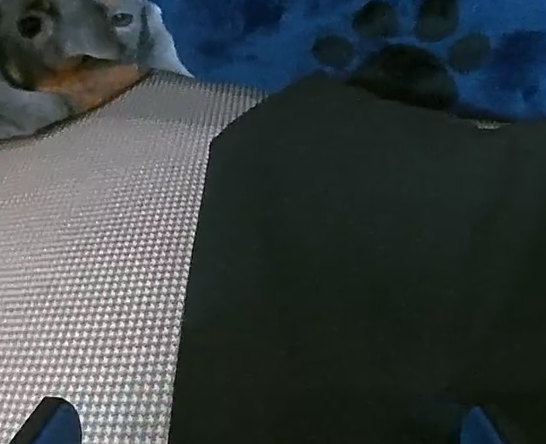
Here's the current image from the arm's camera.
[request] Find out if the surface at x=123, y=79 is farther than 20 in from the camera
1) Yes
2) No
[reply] 2)
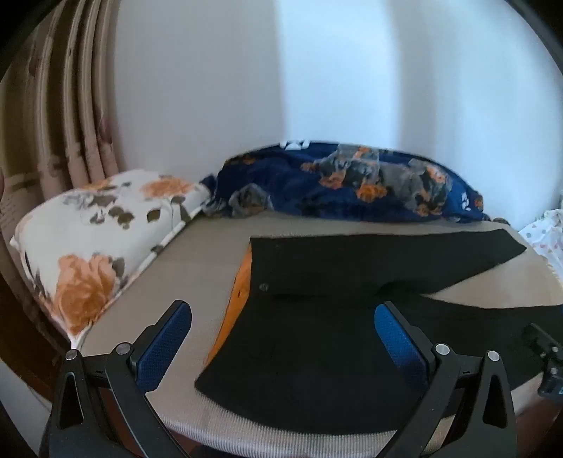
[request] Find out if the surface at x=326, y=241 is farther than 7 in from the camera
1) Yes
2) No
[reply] 1)
